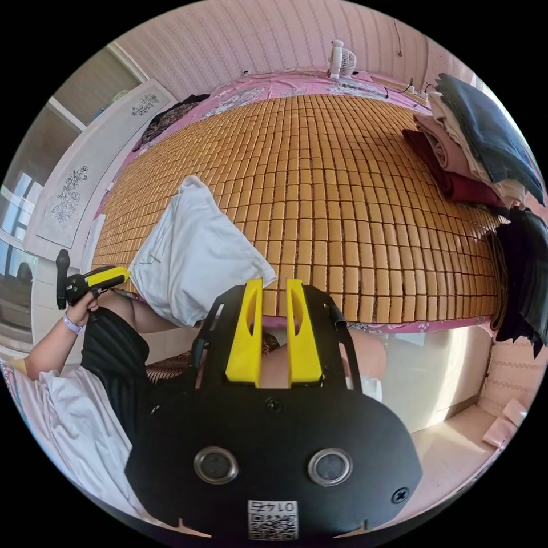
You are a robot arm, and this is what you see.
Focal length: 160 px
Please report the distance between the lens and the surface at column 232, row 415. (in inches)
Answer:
roughly 1.6 in
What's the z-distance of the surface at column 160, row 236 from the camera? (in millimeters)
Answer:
roughly 345 mm
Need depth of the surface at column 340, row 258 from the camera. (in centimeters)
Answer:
roughly 24.1 cm
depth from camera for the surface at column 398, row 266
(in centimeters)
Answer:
roughly 21.6 cm
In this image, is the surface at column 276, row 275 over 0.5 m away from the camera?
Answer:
no
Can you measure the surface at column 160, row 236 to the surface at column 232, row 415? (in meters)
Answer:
roughly 0.444 m
